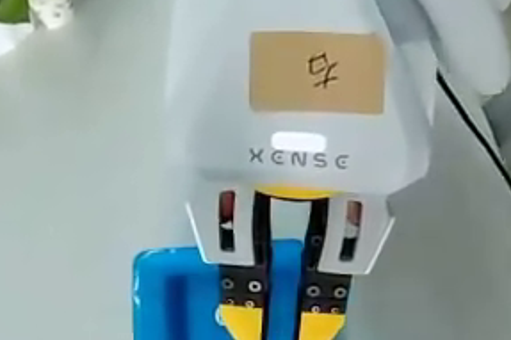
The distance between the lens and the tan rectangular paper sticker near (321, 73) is 67mm.
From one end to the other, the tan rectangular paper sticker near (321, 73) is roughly 25mm.
